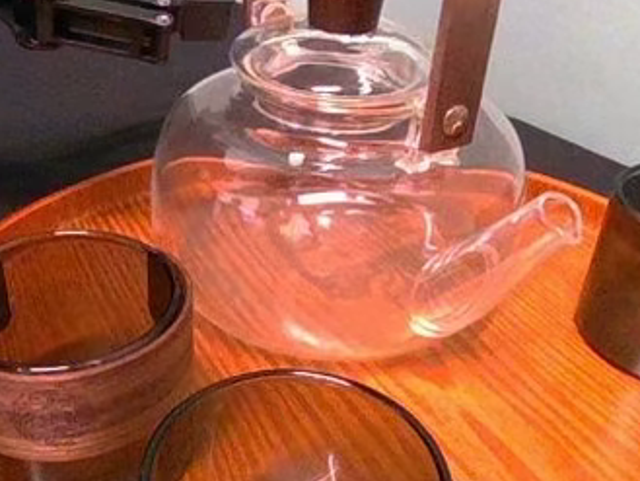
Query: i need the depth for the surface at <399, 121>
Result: 9.8 inches
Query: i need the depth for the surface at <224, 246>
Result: 10.2 inches
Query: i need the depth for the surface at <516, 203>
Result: 11.1 inches
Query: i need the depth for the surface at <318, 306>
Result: 10.1 inches
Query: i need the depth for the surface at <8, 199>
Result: 14.8 inches
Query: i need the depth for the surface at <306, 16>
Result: 11.1 inches
